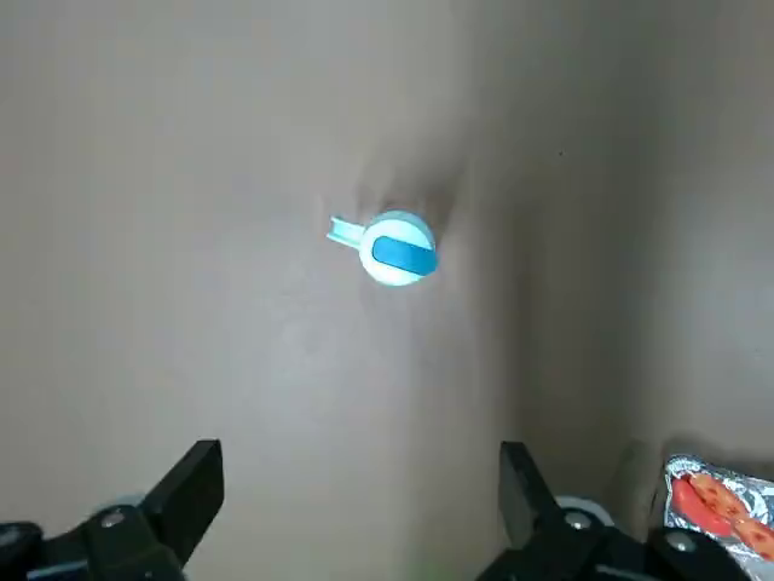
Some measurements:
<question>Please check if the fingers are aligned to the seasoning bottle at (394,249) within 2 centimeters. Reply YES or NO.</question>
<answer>NO</answer>
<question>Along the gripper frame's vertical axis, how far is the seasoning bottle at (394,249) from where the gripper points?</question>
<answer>6.0 centimeters up</answer>
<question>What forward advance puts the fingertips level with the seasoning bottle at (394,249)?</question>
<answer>about 23.4 centimeters</answer>
